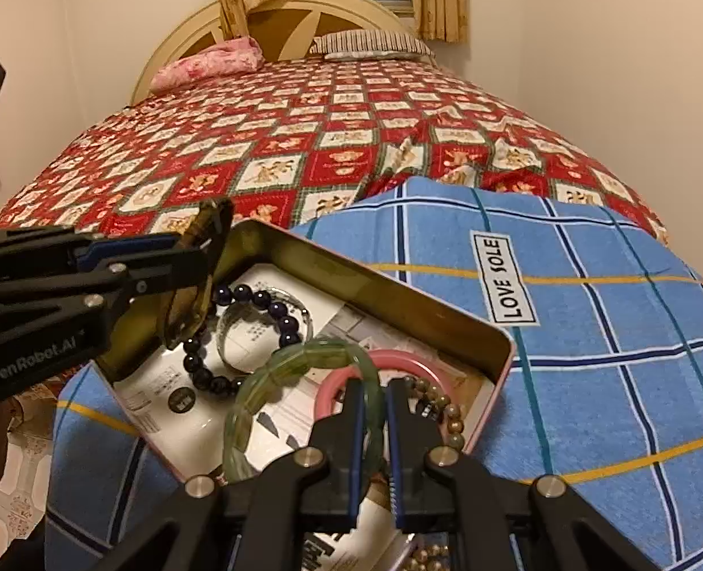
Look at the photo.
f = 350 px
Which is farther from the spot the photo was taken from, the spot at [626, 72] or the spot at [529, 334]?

spot at [626, 72]

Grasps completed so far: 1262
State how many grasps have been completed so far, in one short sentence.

So far, 1262 grasps have been completed.

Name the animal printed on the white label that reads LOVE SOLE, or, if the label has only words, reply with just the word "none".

None

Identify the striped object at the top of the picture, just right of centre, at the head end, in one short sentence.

It is a striped pillow.

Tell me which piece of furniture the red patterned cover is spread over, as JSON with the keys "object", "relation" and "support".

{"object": "red patterned cover", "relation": "on", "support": "bed"}

